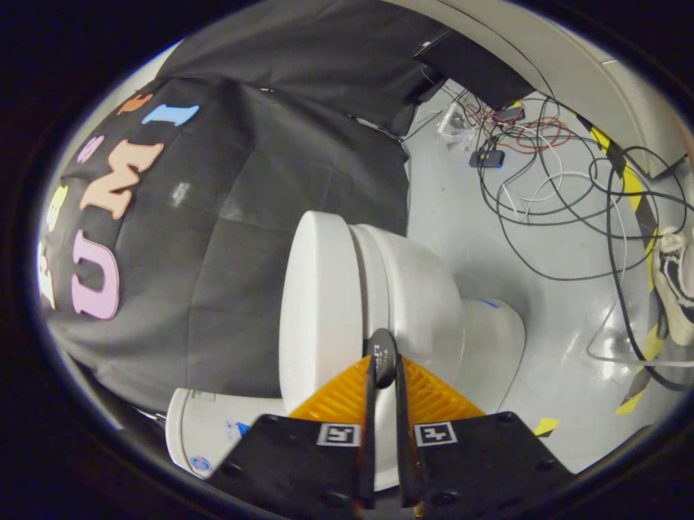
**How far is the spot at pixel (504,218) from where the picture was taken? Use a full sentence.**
The z-distance from the camera to the spot at pixel (504,218) is 422mm.

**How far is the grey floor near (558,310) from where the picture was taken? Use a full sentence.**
The z-distance from the camera to the grey floor near (558,310) is 267mm.

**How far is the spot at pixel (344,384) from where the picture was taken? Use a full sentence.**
The z-distance from the camera to the spot at pixel (344,384) is 107mm.

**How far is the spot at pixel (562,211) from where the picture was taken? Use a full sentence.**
The z-distance from the camera to the spot at pixel (562,211) is 286mm.

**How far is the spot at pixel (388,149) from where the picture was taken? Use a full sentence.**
The z-distance from the camera to the spot at pixel (388,149) is 964mm.

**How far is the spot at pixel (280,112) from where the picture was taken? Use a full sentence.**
The z-distance from the camera to the spot at pixel (280,112) is 812mm.

